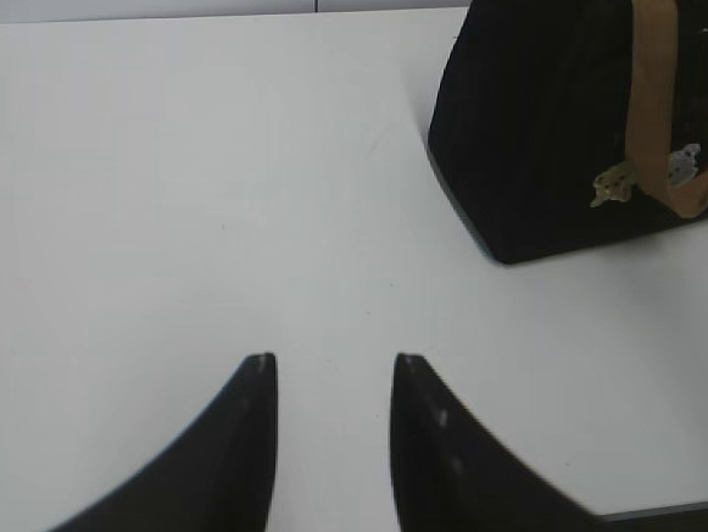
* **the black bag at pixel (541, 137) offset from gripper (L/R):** right: 0.131 meters
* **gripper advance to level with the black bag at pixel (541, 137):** 0.274 meters
